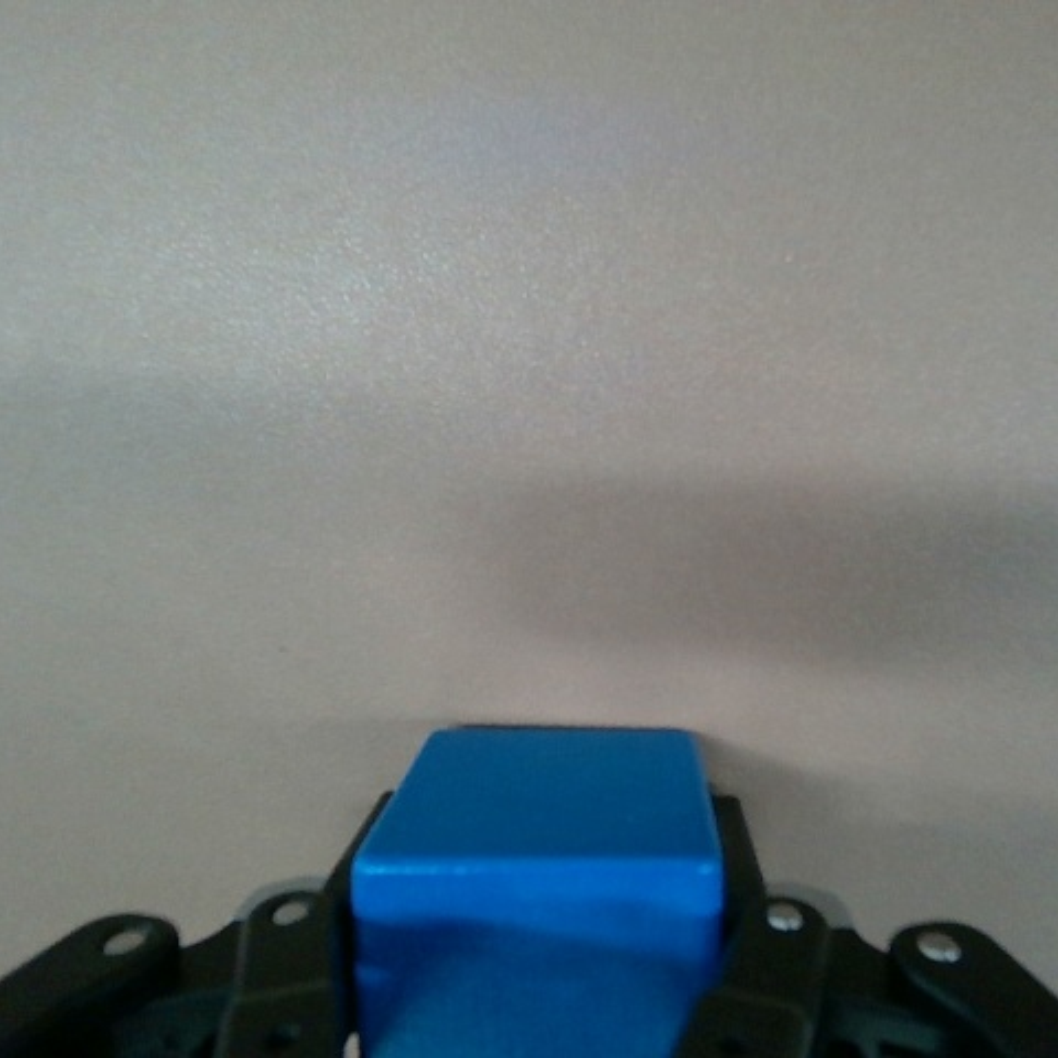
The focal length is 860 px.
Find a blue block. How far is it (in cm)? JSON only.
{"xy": [541, 880], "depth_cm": 11.1}
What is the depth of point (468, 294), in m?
0.15
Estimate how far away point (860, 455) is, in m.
0.14
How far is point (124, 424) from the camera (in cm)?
15.6
